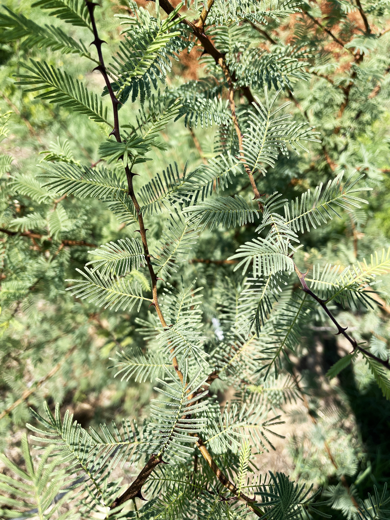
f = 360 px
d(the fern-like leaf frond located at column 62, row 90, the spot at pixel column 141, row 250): 0.098 m
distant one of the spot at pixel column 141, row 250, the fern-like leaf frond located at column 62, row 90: the spot at pixel column 141, row 250
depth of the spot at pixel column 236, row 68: 0.264 m
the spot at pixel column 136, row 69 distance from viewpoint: 0.195 m
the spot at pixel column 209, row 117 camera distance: 0.263 m
